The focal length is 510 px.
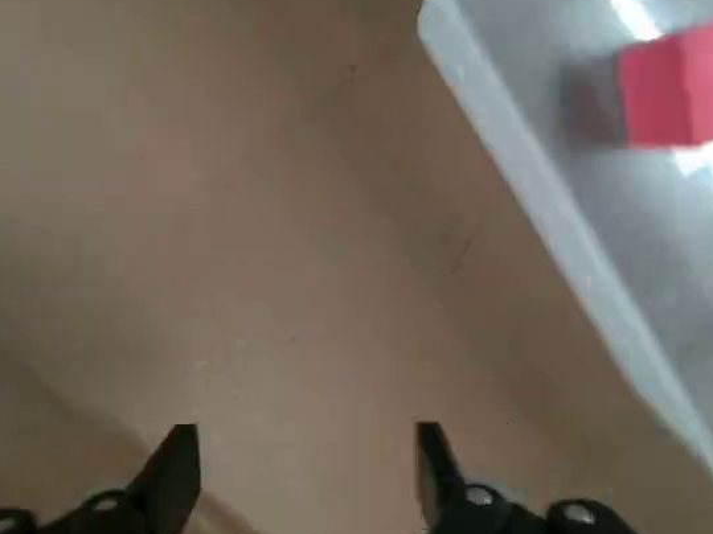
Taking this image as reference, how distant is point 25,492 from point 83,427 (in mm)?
72

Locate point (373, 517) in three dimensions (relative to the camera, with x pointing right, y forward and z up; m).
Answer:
(0.013, 0.386, -0.188)

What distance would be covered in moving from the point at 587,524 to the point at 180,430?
0.330 ft

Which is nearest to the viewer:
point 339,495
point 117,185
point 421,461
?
point 421,461

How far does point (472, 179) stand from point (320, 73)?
11.4 centimetres

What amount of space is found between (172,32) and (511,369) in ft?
1.005

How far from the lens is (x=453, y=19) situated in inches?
8.93

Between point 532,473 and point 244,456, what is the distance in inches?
8.32

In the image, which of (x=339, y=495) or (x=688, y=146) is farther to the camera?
(x=339, y=495)

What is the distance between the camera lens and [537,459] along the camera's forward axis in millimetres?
379

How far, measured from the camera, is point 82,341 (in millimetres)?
339

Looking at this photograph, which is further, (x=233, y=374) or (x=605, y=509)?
(x=233, y=374)

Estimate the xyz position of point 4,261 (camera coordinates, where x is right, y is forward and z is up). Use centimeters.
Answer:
(-22.8, 32.2, 0.4)

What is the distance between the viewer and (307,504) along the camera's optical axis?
1.248 ft

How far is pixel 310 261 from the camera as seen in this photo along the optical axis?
0.332 m

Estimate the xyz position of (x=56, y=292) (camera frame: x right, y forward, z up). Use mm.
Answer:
(-198, 329, -17)

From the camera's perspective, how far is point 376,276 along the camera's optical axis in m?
0.337

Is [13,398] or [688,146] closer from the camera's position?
[688,146]

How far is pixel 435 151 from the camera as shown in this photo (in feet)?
1.041

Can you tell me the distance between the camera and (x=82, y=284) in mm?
329

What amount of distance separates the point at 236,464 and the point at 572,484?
0.248 meters

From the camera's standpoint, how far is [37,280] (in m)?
0.327

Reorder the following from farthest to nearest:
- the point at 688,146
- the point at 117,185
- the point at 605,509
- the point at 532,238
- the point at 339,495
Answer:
the point at 339,495 > the point at 532,238 > the point at 117,185 > the point at 688,146 > the point at 605,509
